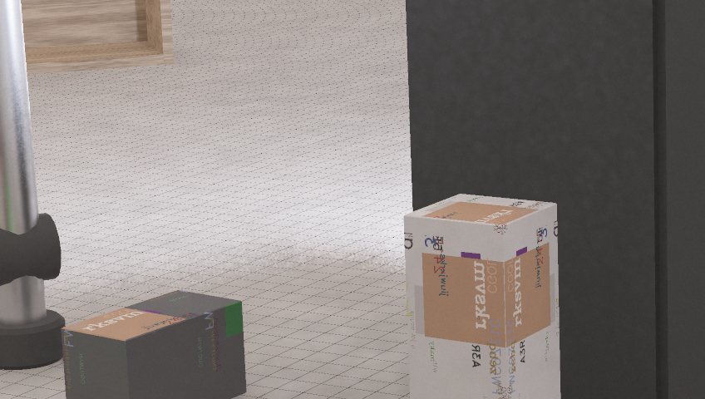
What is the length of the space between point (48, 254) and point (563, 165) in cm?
48.1

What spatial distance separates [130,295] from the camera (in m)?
1.997

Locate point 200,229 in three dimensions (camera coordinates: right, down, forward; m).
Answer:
(-0.159, 0.031, 2.258)

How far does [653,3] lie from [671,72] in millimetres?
46

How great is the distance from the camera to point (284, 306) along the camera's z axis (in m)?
1.938

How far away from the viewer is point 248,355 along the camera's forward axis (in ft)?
5.867

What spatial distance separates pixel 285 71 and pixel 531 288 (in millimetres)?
1945

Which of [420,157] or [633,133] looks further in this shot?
[420,157]

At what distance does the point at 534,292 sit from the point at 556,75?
7.37 inches

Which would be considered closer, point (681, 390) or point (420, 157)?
point (681, 390)

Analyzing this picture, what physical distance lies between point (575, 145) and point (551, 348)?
0.159 meters

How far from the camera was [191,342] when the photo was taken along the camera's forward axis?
162.8 centimetres

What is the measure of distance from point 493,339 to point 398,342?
0.449m

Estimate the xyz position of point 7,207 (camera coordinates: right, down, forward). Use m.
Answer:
(-0.281, 0.006, 1.757)

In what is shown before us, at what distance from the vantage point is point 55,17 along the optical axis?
353.8cm

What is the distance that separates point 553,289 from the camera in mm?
1404

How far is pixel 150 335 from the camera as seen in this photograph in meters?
1.592

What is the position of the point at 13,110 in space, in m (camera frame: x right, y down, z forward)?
(-0.275, -0.072, 1.747)

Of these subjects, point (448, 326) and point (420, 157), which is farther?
point (420, 157)

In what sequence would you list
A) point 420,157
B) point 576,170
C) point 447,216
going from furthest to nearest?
point 420,157
point 576,170
point 447,216

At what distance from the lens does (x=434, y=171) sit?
166.9 centimetres

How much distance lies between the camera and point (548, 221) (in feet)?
4.562

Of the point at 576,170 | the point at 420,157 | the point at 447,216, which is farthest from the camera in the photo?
the point at 420,157
